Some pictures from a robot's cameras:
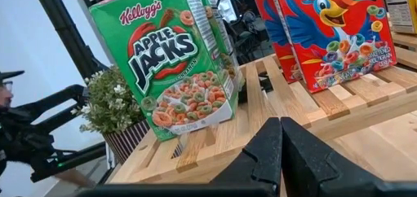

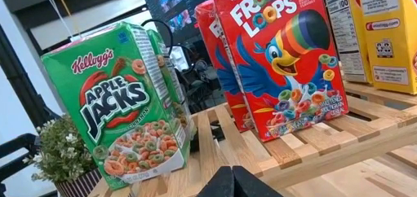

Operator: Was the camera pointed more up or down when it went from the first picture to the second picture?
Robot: up
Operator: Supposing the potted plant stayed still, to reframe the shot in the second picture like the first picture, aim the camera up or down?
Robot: down
